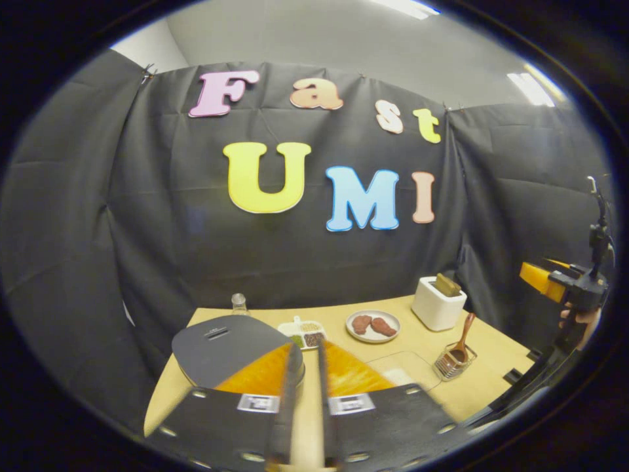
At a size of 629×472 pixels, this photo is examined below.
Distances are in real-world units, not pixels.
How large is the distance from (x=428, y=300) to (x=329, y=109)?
1.013 meters

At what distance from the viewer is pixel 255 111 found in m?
0.726

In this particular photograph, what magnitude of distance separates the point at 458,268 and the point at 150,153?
1.726 meters

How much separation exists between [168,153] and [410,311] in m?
1.298

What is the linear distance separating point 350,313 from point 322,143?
83.2 centimetres

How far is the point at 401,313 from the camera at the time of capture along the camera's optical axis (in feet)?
2.667

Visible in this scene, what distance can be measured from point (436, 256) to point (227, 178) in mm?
1165

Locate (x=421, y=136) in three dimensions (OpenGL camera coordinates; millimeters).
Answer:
(592, 629, -921)

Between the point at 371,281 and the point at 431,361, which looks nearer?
the point at 431,361

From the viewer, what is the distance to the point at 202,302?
769 mm

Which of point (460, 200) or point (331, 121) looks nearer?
point (331, 121)

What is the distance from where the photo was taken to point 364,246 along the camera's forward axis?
3.080 ft

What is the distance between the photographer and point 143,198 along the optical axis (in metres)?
0.625

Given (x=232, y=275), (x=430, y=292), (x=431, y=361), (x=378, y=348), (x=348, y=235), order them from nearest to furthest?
(x=431, y=361) → (x=378, y=348) → (x=430, y=292) → (x=232, y=275) → (x=348, y=235)

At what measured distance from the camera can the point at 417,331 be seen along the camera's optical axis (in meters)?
0.656

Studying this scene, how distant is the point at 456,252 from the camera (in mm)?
1088

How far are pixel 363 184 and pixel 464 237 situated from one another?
0.774 metres

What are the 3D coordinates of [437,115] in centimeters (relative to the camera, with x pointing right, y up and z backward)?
(77.2, 86.5, -92.9)

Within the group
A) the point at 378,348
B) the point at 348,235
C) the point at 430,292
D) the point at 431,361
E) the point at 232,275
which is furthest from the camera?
the point at 348,235

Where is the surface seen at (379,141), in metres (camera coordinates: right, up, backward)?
(0.304, 0.505, -0.858)

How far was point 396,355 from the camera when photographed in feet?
1.737

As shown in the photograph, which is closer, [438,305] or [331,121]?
[438,305]

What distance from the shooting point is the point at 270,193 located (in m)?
0.795
